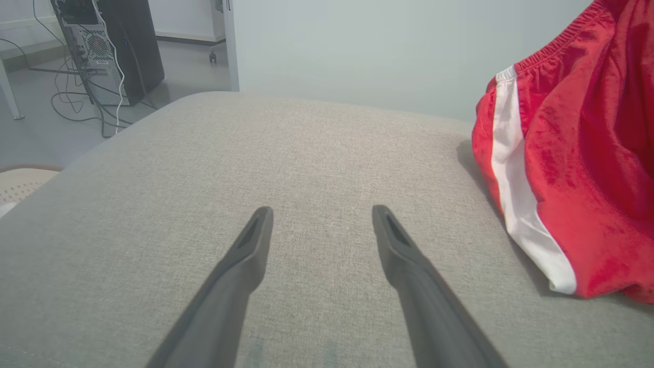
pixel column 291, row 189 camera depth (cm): 25.3
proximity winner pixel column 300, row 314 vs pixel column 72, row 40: pixel column 300, row 314
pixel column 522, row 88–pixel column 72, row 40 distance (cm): 160.2
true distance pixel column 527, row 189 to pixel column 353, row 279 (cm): 18.8
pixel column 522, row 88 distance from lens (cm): 25.5
